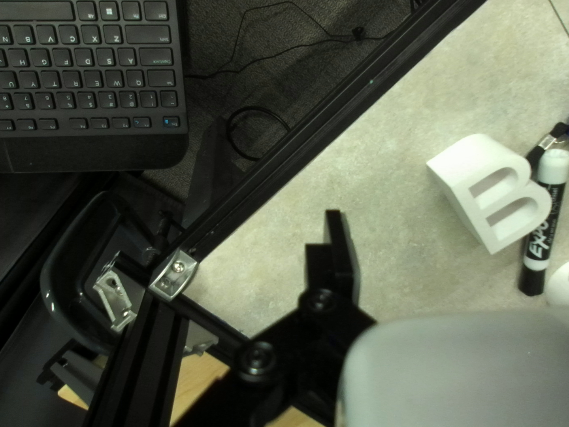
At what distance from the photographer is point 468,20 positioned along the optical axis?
9.66 inches

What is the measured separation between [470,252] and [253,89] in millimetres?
985

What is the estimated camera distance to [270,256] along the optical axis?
31.1 centimetres

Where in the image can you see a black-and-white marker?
(554, 204)

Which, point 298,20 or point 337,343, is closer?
point 337,343

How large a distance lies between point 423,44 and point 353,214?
0.384 ft

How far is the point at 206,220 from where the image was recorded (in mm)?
302

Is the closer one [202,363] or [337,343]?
[337,343]

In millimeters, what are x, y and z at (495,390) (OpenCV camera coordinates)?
(33, 28, 67)

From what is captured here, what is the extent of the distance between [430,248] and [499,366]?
261 mm

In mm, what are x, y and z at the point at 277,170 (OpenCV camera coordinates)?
(-5, -29, 285)

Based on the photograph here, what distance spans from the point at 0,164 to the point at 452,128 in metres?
0.442

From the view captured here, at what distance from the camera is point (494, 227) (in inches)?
10.74

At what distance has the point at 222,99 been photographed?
1.215m

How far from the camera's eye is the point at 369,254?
0.318 meters

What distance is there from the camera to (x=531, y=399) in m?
0.065

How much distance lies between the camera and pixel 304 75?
3.922ft
